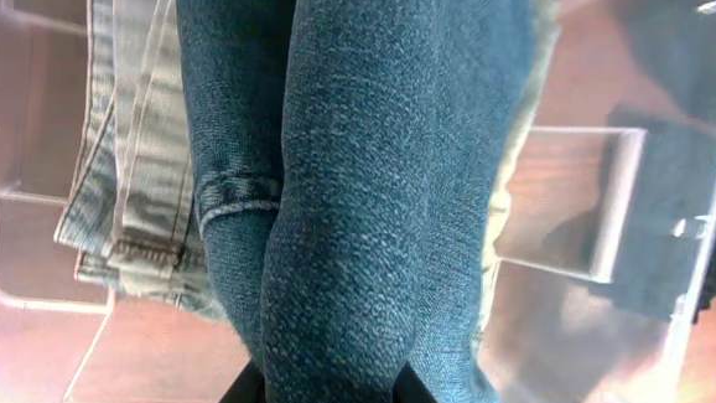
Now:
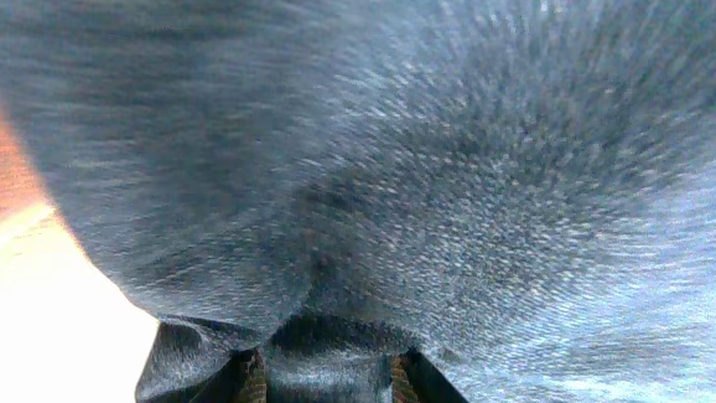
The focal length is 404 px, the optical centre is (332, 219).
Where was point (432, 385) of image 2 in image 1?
on the gripper
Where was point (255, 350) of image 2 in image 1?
on the gripper
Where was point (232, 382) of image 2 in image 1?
on the gripper
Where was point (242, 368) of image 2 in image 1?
on the gripper
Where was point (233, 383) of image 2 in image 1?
on the gripper
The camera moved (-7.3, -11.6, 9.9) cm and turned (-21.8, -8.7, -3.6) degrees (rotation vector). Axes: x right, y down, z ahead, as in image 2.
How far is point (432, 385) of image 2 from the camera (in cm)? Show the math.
Match in image 1: it moves with the camera, so can't triangulate
Depth by eye ≈ 7.0 cm
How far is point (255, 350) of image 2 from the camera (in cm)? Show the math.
Match in image 1: it moves with the camera, so can't triangulate
Depth by eye ≈ 8.8 cm
